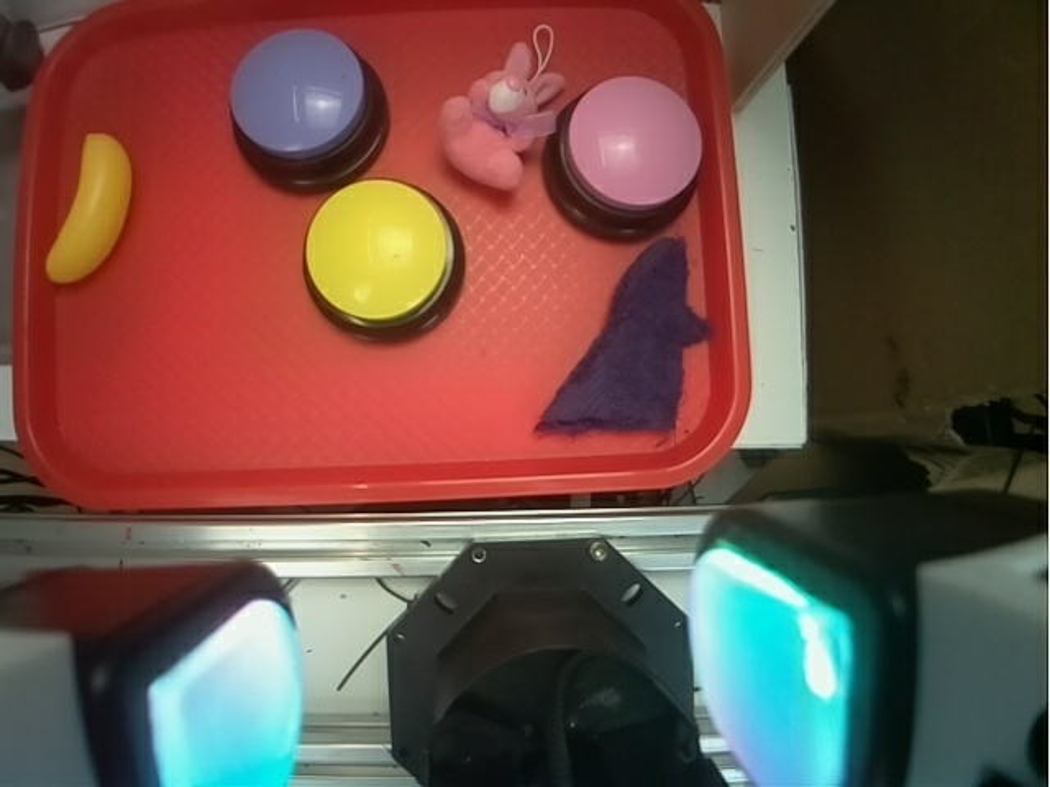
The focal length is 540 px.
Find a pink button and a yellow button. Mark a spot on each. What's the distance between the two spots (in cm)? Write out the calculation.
Pink button: at (634, 141), depth: about 26.9 cm
Yellow button: at (381, 250), depth: about 25.7 cm
Offset in the image plane: about 13.8 cm
Depth offset = 26.9 - 25.7 = 1.2 cm
Distance = sqrt(offset in the image plane^2 + depth offset^2) = sqrt(13.8^2 + 1.2^2) = 13.9 cm
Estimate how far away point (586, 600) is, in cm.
24.2
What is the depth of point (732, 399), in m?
0.28
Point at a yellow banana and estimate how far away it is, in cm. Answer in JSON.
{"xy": [91, 204], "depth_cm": 27.5}
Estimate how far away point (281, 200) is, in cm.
29.5
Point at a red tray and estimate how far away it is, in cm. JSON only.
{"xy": [199, 410], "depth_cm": 28.8}
